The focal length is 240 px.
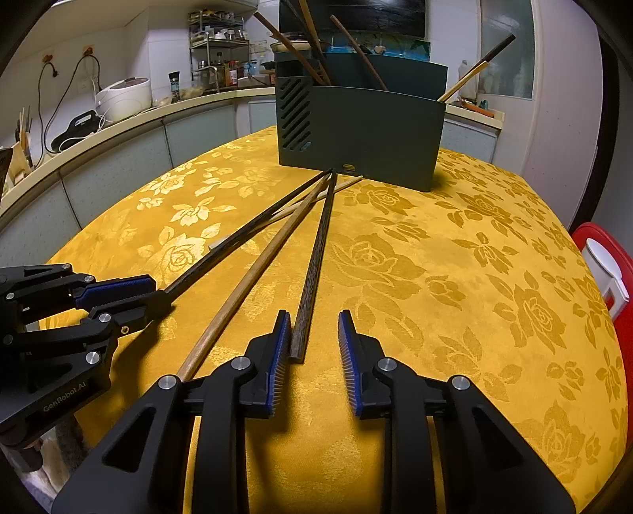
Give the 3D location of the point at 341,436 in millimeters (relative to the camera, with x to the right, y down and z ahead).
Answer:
(12, 77, 85)

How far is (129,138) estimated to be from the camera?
54.6 cm

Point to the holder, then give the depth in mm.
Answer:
(364, 130), 251 mm

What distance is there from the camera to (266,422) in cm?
9.0

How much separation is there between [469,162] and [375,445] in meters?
0.529

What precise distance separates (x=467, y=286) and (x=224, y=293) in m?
0.170

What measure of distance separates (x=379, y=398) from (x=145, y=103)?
1.314 m

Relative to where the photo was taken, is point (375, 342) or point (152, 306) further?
point (152, 306)

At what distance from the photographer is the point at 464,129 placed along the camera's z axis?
2.385 feet

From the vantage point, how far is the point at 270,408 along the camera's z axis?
6.2 centimetres

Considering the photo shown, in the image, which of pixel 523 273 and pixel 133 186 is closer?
pixel 523 273

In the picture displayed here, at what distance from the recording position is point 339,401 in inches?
3.89

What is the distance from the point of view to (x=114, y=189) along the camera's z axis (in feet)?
1.833

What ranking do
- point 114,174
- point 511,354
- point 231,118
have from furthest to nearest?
point 231,118, point 114,174, point 511,354

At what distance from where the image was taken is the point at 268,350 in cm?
8.6

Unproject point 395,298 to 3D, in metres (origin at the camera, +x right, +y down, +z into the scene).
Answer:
(0.051, 0.024, 0.146)

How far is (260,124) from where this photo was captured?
3.350ft

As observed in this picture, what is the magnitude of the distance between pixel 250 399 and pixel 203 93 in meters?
1.527
